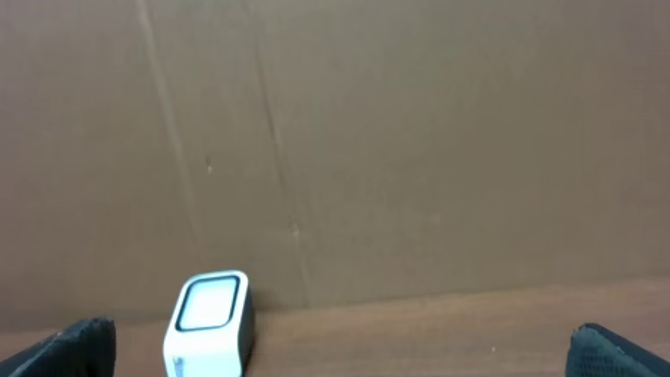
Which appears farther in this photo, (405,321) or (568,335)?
(405,321)

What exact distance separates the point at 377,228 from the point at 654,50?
0.405 metres

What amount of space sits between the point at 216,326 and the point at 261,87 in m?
0.306

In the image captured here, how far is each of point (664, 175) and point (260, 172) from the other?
1.727 feet

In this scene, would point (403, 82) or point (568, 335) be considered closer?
point (568, 335)

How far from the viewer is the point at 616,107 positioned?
0.575m

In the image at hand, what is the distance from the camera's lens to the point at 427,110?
2.001 feet

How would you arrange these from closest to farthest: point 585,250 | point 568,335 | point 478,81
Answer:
point 568,335 → point 478,81 → point 585,250

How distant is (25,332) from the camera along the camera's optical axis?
2.585ft

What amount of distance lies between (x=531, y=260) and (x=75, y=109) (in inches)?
26.39

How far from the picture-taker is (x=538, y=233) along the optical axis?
63.7cm

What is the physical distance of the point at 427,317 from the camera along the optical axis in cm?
62.2

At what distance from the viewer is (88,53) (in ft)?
2.113

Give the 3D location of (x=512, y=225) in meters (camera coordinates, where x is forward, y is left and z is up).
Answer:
(0.639, -0.239, -0.049)

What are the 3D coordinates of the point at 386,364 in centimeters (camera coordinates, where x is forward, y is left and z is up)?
(55.0, -5.9, -20.1)

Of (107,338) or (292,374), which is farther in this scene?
(292,374)

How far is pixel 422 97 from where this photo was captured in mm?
606

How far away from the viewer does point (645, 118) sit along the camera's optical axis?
1.883 feet

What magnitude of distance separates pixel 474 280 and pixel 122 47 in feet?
1.900

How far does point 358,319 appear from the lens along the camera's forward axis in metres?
0.652

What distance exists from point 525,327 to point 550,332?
28 mm

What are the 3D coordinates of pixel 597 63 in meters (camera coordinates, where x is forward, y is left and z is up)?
(0.563, -0.318, 0.151)

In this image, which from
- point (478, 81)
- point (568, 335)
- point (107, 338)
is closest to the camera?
point (107, 338)
